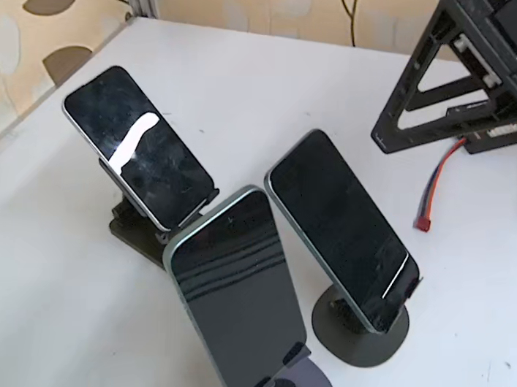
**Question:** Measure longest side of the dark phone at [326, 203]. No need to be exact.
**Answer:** 14 centimetres.

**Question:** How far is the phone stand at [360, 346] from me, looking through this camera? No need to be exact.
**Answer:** 42 centimetres.

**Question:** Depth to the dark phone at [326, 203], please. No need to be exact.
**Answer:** 37 centimetres.

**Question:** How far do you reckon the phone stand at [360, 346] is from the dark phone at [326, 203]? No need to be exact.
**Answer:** 13 centimetres.

